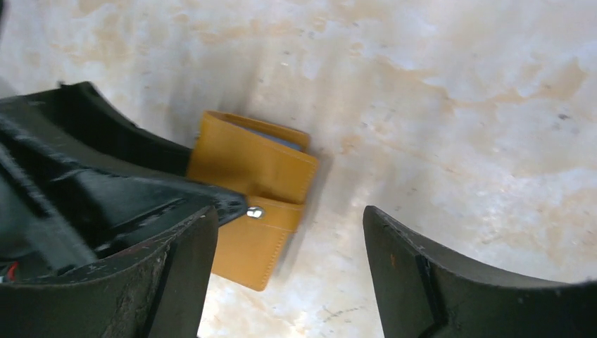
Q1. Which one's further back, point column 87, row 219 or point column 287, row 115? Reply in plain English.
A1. From the camera's viewpoint, the farther of point column 87, row 219 and point column 287, row 115 is point column 287, row 115.

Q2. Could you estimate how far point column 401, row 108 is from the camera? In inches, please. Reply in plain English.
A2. Seen from the camera, point column 401, row 108 lies at a depth of 7.1 inches.

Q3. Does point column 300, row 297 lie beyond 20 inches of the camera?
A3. no

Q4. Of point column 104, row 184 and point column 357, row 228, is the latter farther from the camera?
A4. yes

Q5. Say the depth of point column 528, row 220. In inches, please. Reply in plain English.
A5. Along the camera's viewing axis, point column 528, row 220 is 6.5 inches out.

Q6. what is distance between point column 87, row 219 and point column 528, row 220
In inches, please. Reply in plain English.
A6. The straight-line distance between point column 87, row 219 and point column 528, row 220 is 9.2 inches.

